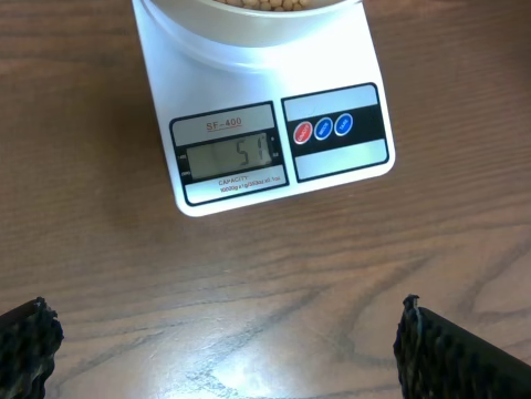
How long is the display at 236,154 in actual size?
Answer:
Around 0.050 metres, longest side.
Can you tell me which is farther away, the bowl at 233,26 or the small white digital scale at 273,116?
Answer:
Probably the small white digital scale.
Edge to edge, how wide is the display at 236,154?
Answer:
Maybe 0.019 metres.
